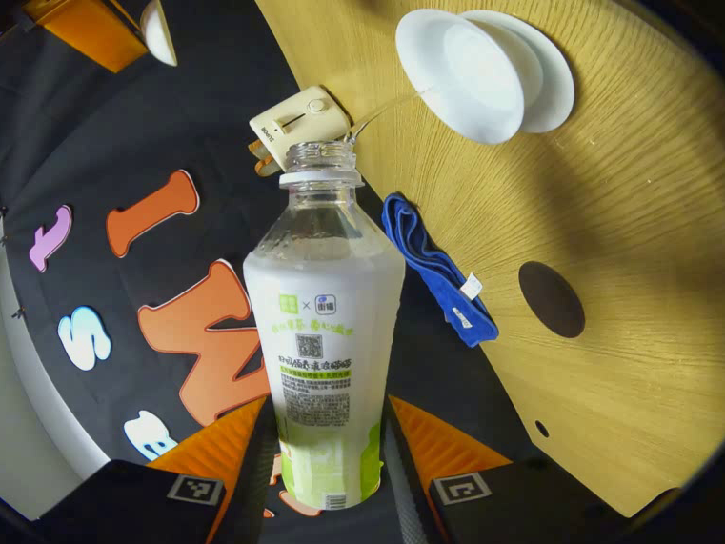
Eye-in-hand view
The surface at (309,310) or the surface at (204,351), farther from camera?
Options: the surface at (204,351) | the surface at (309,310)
the surface at (204,351)
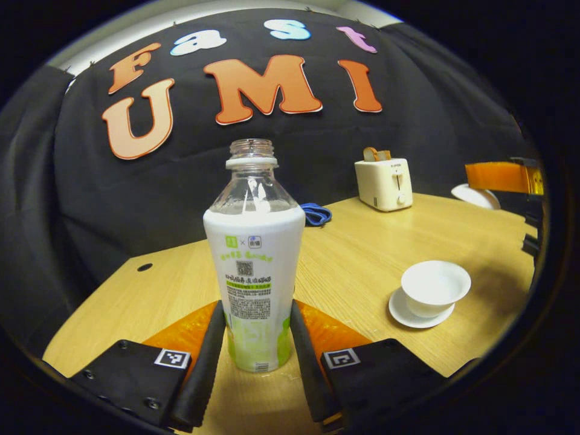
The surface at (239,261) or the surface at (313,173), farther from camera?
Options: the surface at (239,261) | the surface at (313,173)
the surface at (313,173)
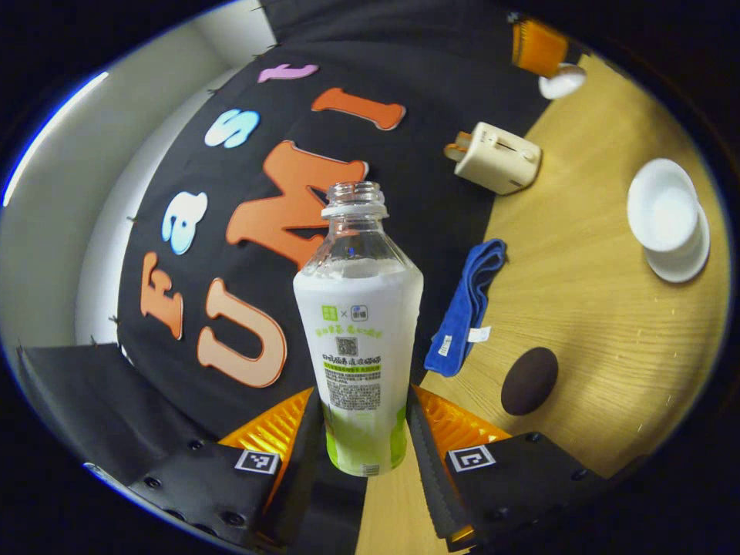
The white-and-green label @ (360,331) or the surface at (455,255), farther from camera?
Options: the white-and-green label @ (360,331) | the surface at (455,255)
the surface at (455,255)
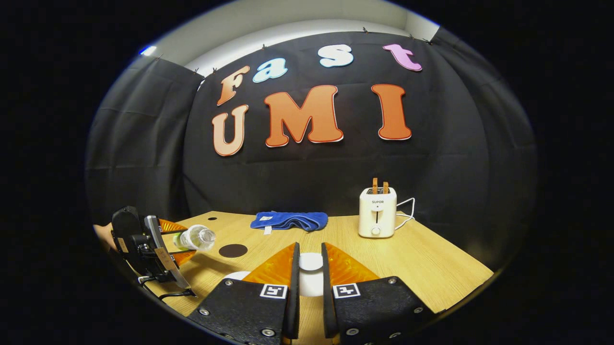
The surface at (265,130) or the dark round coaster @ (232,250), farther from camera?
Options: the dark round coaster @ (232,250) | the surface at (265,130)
the surface at (265,130)
